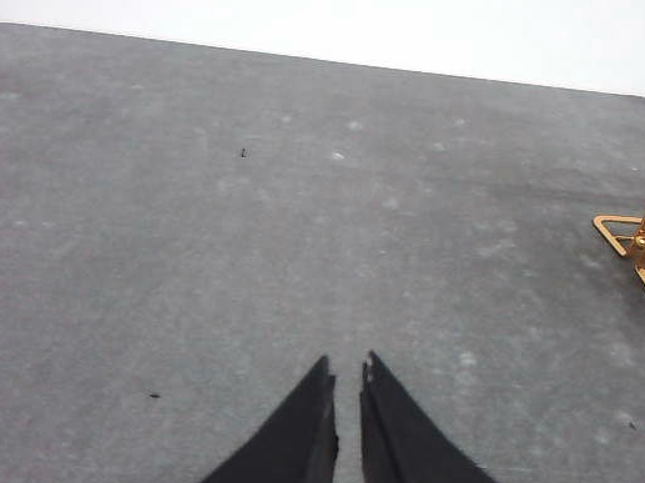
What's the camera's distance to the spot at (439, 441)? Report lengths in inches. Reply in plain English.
Along the camera's viewing axis, the spot at (439, 441) is 3.5 in out.

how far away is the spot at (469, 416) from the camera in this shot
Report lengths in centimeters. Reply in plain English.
The depth of the spot at (469, 416) is 26.0 cm.

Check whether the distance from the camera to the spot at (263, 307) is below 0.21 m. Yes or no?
no

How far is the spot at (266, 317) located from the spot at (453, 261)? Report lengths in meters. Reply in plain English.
Straight-line distance, the spot at (266, 317) to the spot at (453, 261): 0.133 m.

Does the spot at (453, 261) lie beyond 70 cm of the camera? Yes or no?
no

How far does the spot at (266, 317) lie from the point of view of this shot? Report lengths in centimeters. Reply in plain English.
The camera is separated from the spot at (266, 317) by 30.2 cm.

